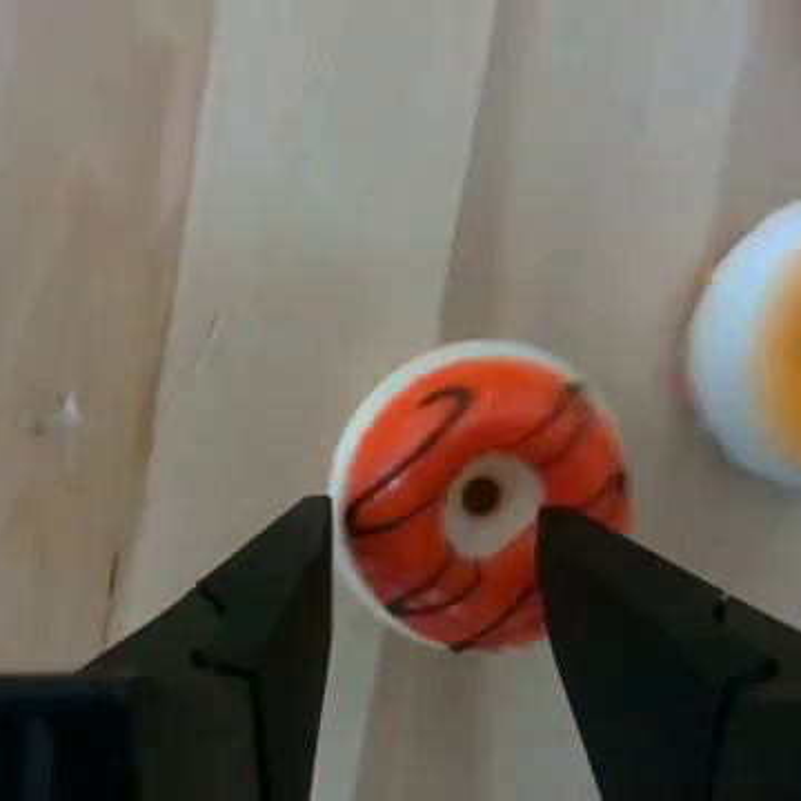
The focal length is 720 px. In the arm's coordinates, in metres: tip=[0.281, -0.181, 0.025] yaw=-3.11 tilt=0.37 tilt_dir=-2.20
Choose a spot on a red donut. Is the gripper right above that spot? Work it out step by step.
Red donut: at (479, 492)
Going straight down, the gripper lands at: (444, 532)
Gap right in the image ≈ 0.008 m
Gap up in the image ≈ 0.005 m
Image right, in the arm's axes = (cos(yaw), sin(yaw)) = (cos(-3.11), sin(-3.11)) = (-1.000, -0.032)
Image up, in the arm's axes = (-sin(yaw), cos(yaw)) = (0.032, -1.000)
Move = gap right × image right + gap up × image up = 0.008 × (-1.000, -0.032) + 0.005 × (0.032, -1.000) = (-0.008, -0.005) m
Target = tip + move = (0.281, -0.181) + (-0.008, -0.005) = (0.273, -0.186) m
Length of the move = √((-0.008)² + (-0.005)²) = 0.009 m
Lined up (within 0.02 m)? 0.009 < 0.02, so yes
